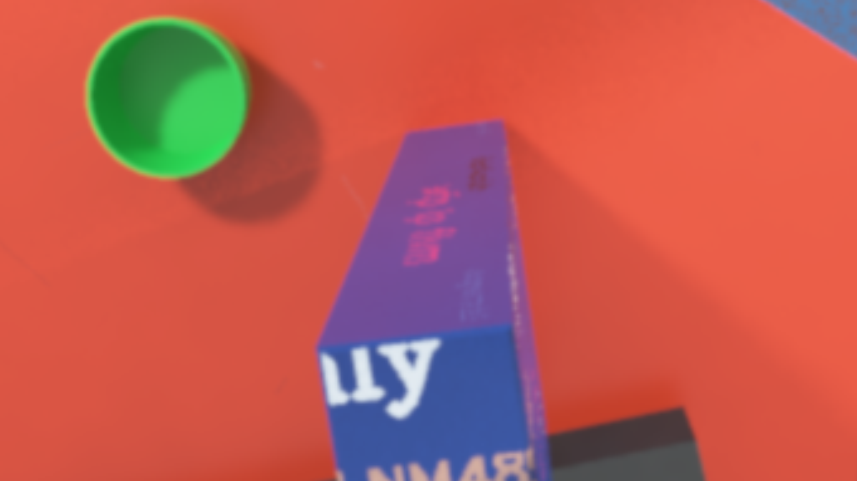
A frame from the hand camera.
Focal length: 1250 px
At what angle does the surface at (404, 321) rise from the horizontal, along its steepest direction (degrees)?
90 degrees

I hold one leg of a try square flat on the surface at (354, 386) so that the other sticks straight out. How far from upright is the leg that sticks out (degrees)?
0 degrees

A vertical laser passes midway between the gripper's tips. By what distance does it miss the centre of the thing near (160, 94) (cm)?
7.7 centimeters

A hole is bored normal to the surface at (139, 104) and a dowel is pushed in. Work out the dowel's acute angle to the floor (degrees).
89 degrees

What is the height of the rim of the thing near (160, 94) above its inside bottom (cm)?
1.8 centimeters

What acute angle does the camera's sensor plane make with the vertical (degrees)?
75 degrees

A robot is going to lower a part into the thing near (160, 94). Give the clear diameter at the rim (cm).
3.9 centimeters

